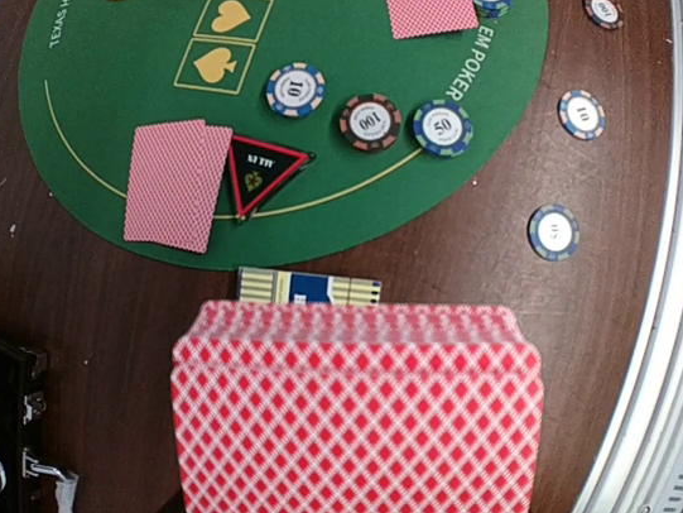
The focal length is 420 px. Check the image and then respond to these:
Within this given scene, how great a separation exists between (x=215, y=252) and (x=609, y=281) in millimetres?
286

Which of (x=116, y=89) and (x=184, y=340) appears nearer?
(x=184, y=340)

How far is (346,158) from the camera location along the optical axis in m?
0.283

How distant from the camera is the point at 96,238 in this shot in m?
0.296

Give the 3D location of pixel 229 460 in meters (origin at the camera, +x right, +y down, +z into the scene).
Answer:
(-0.019, 0.034, 0.065)

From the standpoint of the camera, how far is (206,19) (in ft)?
0.968

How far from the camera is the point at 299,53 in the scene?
0.288 m

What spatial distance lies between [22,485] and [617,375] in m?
0.506

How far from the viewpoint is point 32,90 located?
12.01 inches

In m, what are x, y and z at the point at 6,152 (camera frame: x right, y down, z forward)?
(-0.313, -0.104, 0.307)

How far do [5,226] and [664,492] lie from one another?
2.076 ft

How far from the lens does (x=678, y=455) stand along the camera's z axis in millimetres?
255

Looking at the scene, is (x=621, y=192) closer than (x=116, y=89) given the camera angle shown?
Yes

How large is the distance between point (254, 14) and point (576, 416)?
1.286 ft

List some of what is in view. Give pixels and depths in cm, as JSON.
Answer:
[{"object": "triangle marker", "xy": [264, 171], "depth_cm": 27.5}, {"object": "card box", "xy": [308, 286], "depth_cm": 26.4}]

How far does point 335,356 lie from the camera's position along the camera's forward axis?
0.064 meters

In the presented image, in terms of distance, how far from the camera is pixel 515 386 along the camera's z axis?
59 mm

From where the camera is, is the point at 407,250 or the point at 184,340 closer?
the point at 184,340
